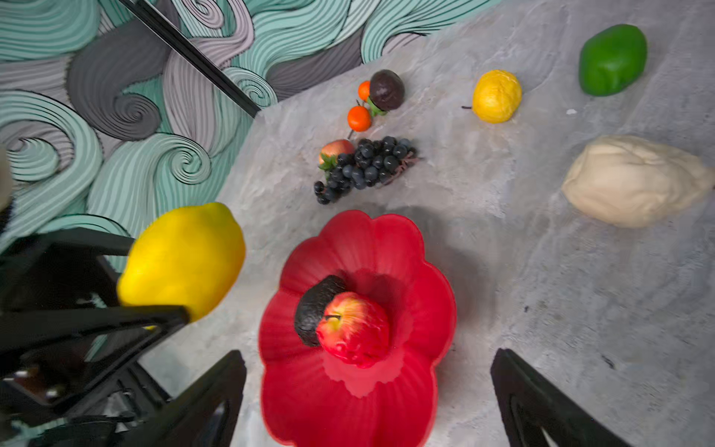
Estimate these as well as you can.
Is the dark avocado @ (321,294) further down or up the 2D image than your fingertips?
up
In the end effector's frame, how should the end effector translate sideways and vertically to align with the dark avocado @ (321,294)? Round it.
left 5 centimetres; down 12 centimetres
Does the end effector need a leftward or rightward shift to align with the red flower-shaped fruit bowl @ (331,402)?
left
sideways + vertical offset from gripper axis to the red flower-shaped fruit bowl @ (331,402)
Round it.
left 4 centimetres; down 21 centimetres
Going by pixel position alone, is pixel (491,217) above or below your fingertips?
above
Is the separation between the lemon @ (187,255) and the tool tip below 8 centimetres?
no
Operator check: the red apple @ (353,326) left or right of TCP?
left
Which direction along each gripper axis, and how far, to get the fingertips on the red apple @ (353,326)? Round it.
left 1 centimetre; down 10 centimetres; forward 11 centimetres
